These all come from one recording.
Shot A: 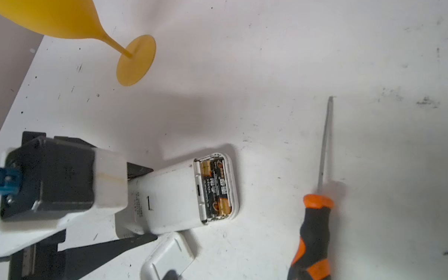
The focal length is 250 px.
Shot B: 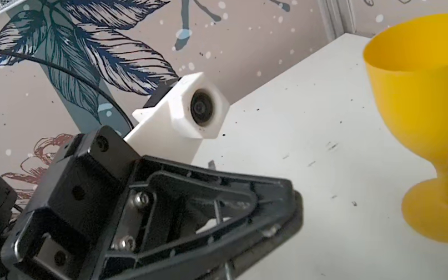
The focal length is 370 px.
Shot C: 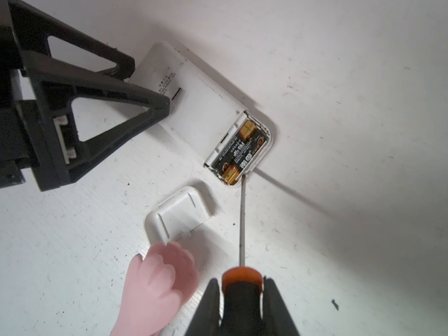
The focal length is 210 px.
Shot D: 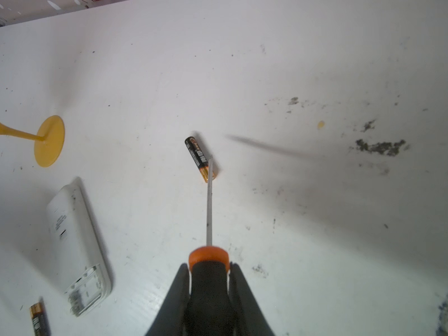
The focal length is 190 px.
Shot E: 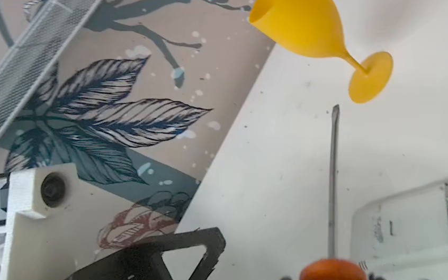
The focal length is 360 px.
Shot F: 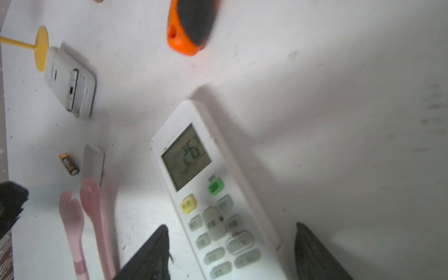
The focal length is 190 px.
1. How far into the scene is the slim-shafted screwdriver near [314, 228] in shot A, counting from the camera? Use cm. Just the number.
15.8
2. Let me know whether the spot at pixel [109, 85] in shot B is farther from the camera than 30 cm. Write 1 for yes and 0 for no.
1
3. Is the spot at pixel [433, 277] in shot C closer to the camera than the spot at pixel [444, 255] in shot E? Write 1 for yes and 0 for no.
1
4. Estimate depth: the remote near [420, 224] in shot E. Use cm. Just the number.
26.4
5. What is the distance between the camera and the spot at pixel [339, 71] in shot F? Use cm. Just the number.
8.1
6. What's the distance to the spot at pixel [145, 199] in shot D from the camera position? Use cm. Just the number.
19.0
